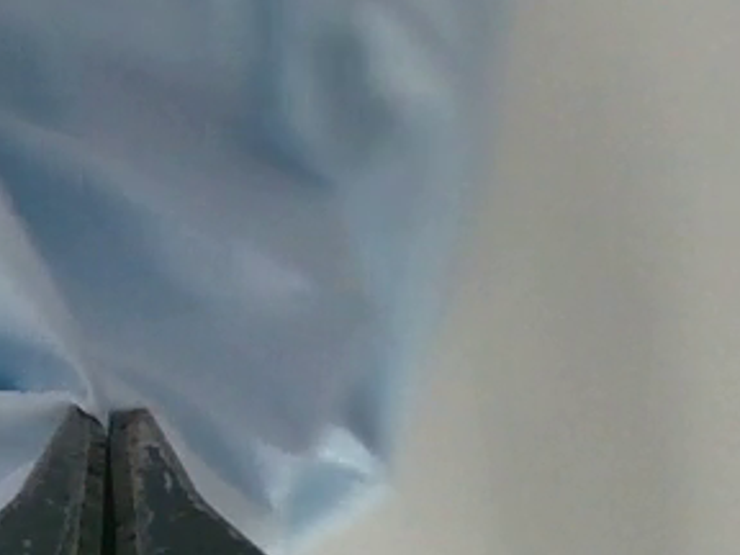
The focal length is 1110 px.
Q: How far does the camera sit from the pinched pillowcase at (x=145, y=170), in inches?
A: approx. 16.2 inches
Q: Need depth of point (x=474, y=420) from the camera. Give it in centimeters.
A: approx. 42.5 centimeters
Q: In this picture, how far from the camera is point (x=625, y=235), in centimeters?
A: approx. 42.6 centimeters
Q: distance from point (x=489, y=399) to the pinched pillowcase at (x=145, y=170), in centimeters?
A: approx. 15.3 centimeters
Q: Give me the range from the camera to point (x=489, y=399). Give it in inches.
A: approx. 16.7 inches
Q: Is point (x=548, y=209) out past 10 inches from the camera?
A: yes
